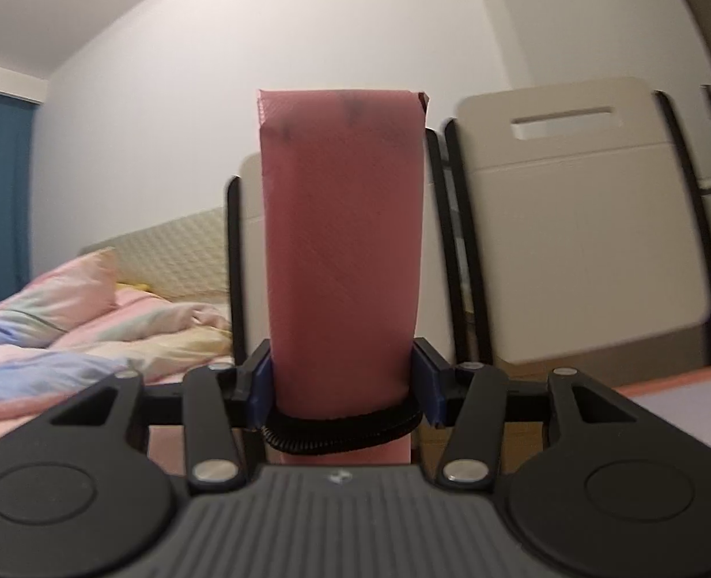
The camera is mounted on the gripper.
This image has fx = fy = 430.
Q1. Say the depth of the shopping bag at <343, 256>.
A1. ~10 centimeters

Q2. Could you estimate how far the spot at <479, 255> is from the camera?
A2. ~48 centimeters

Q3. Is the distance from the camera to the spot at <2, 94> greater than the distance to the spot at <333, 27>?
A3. yes

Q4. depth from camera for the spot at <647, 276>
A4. ~43 centimeters

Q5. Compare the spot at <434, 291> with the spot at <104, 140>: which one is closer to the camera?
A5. the spot at <434, 291>

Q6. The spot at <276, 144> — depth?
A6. ~9 centimeters

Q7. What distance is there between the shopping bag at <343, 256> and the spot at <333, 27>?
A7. ~178 centimeters

